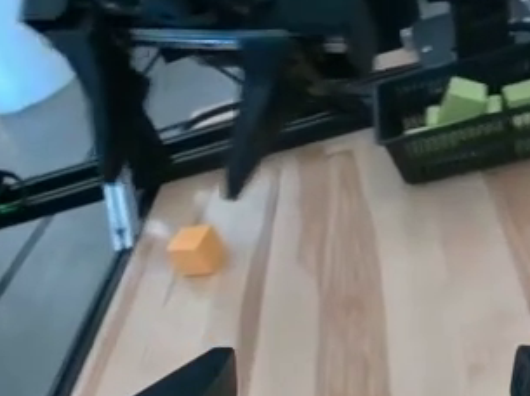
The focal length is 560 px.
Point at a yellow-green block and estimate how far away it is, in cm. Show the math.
Pixel: (464, 98)
Edges: (443, 100), (485, 107)
Apparent size = sqrt((485 - 443)^2 + (107 - 100)^2) = 43 px
Actual size ≈ 3.3 cm
Distance = focal length * actual size / apparent size = 560 * 3.3 / 43 = 43.0 cm
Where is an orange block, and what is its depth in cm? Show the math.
Pixel: (198, 256)
Edges: (168, 256), (223, 245)
Apparent size = sqrt((223 - 168)^2 + (256 - 245)^2) = 56 px
Actual size ≈ 4.4 cm
Distance = focal length * actual size / apparent size = 560 * 4.4 / 56 = 44.0 cm
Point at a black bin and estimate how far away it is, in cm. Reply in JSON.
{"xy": [515, 134], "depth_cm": 42.4}
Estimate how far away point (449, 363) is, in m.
0.32
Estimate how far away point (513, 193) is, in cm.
41.6
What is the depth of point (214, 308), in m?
0.42
